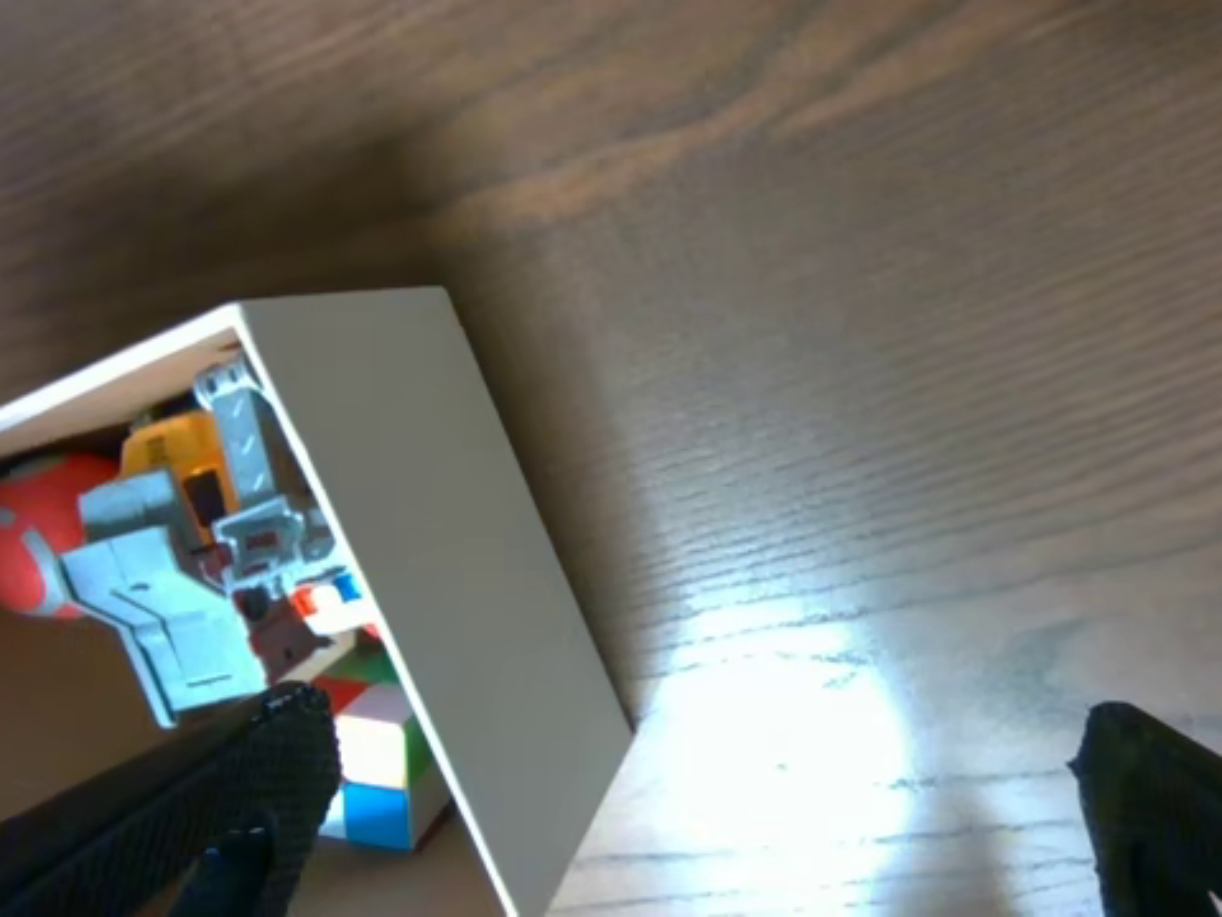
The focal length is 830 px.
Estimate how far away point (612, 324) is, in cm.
28.5
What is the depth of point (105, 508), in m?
0.254
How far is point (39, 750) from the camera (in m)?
0.287
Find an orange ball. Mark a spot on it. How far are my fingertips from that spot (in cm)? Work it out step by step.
Where the fingertips would meet: pixel (698, 758), depth ≈ 9.5 cm
Orange ball: pixel (21, 531), depth ≈ 26.5 cm
Forward = object depth − fingertip depth = 26.5 − 9.5 = 17.0 cm
Right of the fingertips ≈ -21.9 cm
Down from the fingertips ≈ -1.0 cm
Straight-line distance = √(forward² + right² + down²) = √(17.0² + (-21.9)² + (-1.0)²) = 27.7 cm
